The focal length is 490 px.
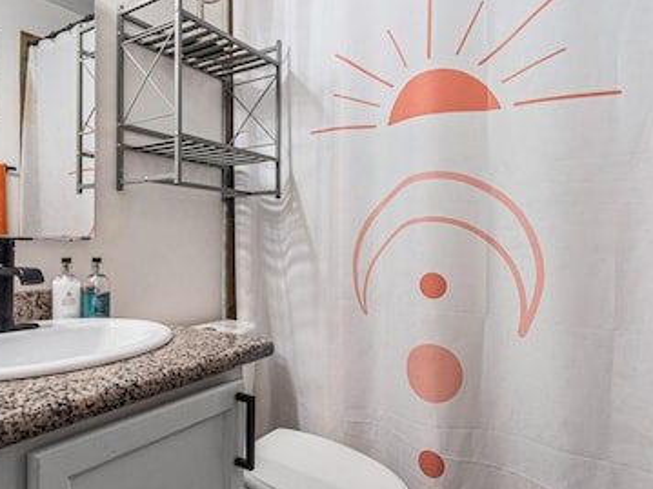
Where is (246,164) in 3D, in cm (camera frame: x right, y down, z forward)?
(-26, -25, 157)

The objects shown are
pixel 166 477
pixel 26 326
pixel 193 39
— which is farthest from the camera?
pixel 193 39

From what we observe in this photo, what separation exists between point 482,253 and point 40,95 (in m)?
1.10

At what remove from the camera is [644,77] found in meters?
1.13

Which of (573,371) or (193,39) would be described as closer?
(573,371)

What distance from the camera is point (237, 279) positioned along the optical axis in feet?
5.27

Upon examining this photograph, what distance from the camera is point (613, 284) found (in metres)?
1.15

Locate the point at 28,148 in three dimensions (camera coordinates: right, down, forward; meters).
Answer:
(-0.67, -0.21, 1.03)

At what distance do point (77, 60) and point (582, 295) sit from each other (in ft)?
4.22

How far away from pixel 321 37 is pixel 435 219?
64 cm

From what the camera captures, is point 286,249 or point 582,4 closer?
point 582,4

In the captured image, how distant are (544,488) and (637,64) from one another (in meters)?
0.94

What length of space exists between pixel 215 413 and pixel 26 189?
674 mm

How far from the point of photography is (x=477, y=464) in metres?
1.26

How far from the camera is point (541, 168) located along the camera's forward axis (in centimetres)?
122

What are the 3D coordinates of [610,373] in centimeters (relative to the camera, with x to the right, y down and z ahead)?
(60, 28, 114)

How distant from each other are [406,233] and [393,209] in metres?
0.07

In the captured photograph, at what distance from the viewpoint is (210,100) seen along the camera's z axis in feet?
5.16

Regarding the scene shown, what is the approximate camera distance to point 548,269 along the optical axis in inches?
47.2

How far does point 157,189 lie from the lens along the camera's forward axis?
4.52ft

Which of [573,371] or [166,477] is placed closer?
[166,477]

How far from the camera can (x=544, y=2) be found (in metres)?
1.22

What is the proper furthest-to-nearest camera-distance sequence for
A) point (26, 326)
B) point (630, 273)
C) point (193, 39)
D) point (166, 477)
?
point (193, 39)
point (630, 273)
point (26, 326)
point (166, 477)
